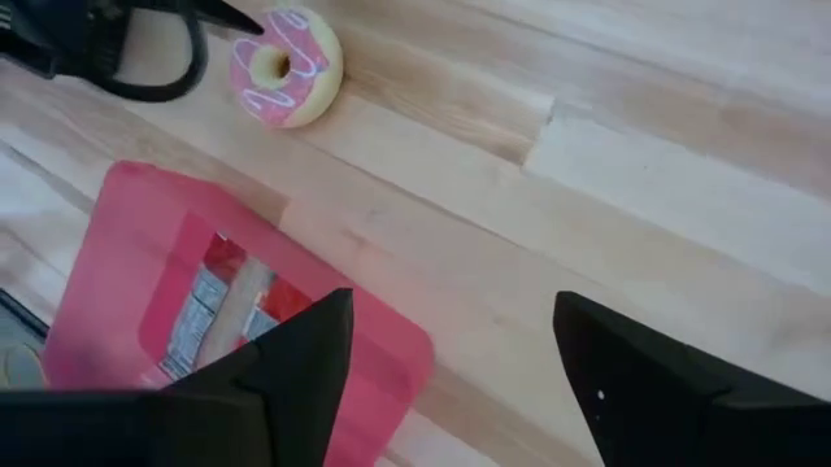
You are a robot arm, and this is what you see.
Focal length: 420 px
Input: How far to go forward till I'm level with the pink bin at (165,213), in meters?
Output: 0.222 meters.
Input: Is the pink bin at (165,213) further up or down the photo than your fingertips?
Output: Up.
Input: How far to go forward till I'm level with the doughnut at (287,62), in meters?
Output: 0.217 meters.
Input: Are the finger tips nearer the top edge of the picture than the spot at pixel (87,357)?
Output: Yes.
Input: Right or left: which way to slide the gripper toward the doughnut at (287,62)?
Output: Left.
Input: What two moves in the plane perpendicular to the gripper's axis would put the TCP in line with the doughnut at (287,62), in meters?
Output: 0.100 meters to the left, 0.066 meters up.
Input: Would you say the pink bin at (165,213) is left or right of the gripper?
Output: Left.
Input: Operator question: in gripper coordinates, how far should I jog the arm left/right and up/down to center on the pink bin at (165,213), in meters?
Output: 0.210 meters to the left, 0.045 meters down.
